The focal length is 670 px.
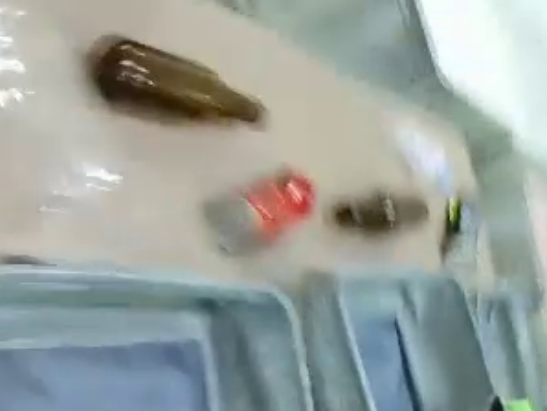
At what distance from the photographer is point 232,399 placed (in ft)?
1.736

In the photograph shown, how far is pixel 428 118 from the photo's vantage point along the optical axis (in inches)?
45.21

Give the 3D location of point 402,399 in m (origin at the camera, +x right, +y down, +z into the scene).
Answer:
(0.158, 0.234, 0.774)

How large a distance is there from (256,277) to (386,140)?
419 millimetres

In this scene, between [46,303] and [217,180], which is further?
[217,180]

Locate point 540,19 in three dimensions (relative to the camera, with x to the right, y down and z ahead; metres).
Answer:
(1.157, -0.828, 2.678)

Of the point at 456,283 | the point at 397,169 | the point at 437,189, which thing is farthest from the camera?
the point at 437,189

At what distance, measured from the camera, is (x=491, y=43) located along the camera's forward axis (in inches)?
69.68

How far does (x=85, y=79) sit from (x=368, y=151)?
18.52 inches

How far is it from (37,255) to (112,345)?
86 millimetres

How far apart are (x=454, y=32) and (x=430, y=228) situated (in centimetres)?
66.8

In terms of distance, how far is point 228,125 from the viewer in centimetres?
66.8

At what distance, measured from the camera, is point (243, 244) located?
0.586 m

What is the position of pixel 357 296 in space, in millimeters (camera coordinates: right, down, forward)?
(92, 100, 726)

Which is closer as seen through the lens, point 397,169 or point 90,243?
point 90,243

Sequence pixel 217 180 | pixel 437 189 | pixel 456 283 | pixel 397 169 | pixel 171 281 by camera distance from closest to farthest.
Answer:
1. pixel 171 281
2. pixel 217 180
3. pixel 456 283
4. pixel 397 169
5. pixel 437 189

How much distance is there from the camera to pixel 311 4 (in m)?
2.395

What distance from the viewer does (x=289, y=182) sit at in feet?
2.129

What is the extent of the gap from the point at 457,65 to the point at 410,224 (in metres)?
0.697

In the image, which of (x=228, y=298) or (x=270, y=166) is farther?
(x=270, y=166)

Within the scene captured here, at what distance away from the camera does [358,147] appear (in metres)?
0.889

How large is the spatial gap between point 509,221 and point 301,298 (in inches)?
65.53

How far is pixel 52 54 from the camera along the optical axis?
50.9cm
